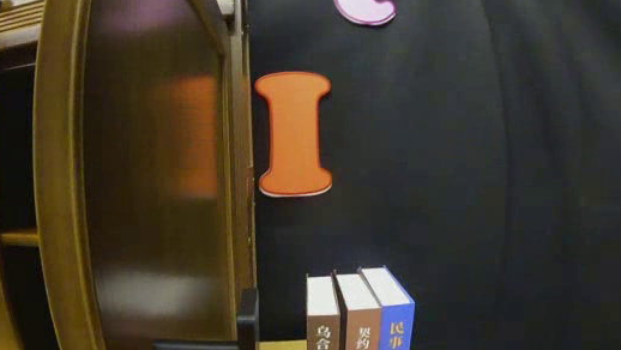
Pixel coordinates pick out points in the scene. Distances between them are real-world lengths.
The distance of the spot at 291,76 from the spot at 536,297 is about 932mm.
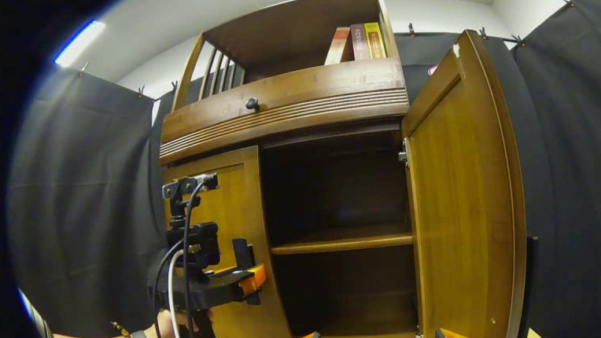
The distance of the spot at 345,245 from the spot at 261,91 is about 388mm.
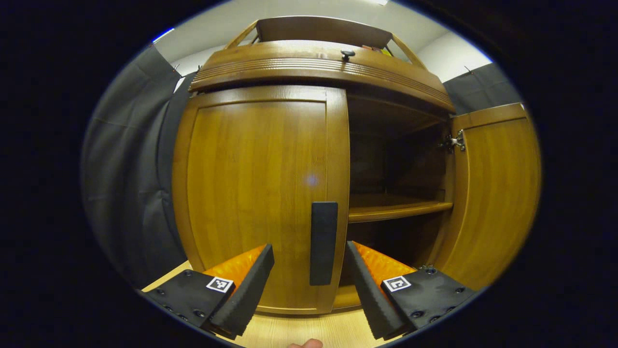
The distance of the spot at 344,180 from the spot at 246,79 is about 242mm.
